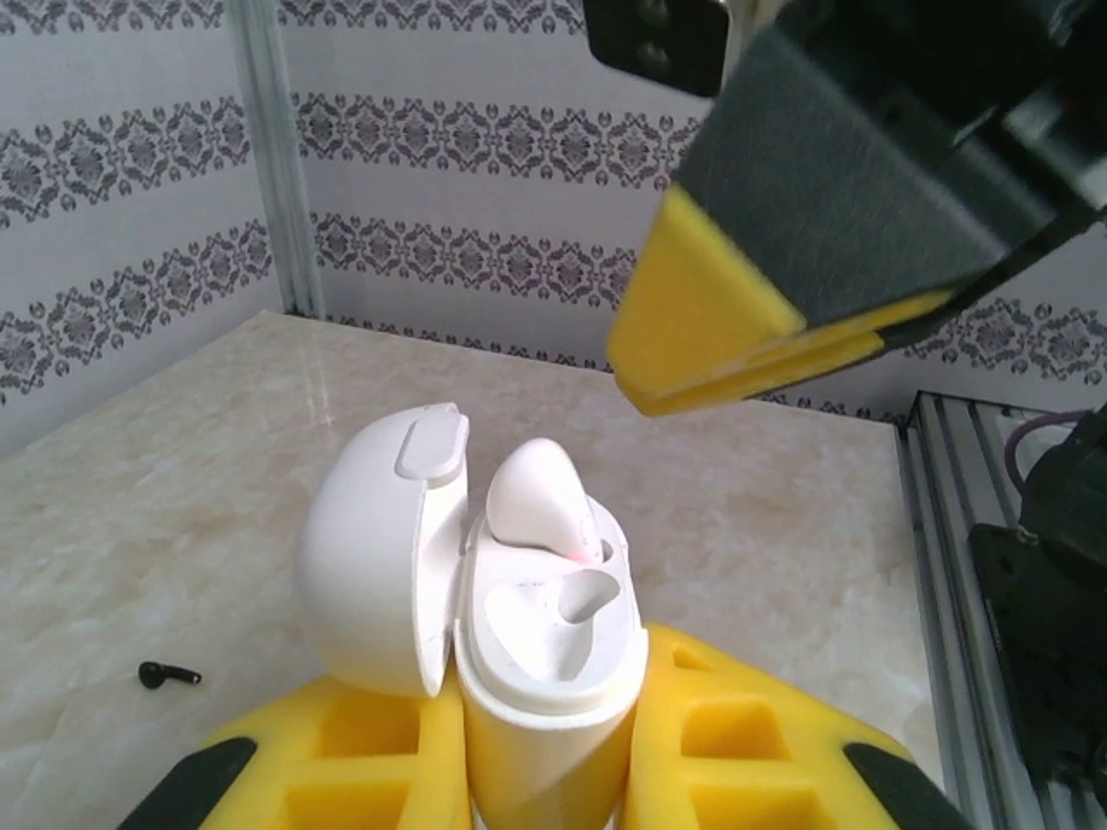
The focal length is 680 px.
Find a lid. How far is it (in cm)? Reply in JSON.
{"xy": [377, 561], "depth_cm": 6.3}
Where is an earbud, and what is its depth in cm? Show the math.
Position in the image: (537, 509)
Endpoints: (488, 527), (585, 494)
Size in pixels = sqrt((585 - 488)^2 + (527 - 494)^2) = 102 px
Real size ≈ 1.3 cm
Distance = focal length * real size / size in pixels = 680 * 1.3 / 102 = 8.7 cm
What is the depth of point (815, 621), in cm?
42.6
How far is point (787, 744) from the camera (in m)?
0.06
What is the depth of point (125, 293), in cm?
65.4
